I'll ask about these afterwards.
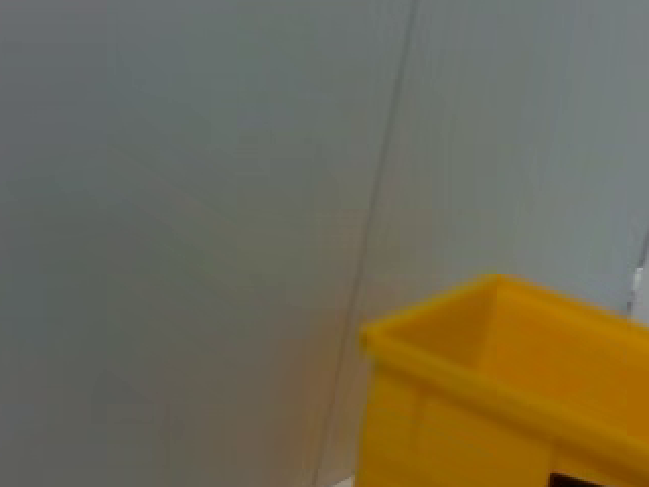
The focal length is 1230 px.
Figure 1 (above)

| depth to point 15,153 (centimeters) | 38.8 |
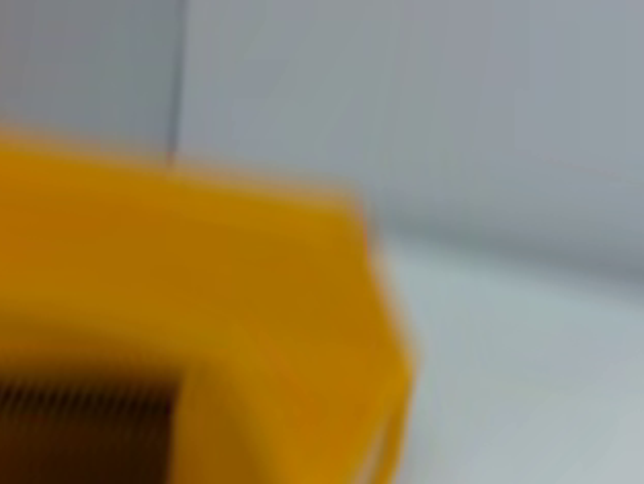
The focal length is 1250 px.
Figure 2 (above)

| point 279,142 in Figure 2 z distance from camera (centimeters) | 80.8 |
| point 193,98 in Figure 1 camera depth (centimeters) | 45.4 |
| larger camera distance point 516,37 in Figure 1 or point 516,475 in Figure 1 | point 516,37 in Figure 1 |
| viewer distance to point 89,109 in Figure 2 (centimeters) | 72.6 |
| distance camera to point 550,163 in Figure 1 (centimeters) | 75.2 |
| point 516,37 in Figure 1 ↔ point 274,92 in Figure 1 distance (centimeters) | 20.7 |
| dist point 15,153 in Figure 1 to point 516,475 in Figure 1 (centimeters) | 25.4 |
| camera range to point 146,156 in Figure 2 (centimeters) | 81.5 |
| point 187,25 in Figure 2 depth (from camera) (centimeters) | 80.2 |
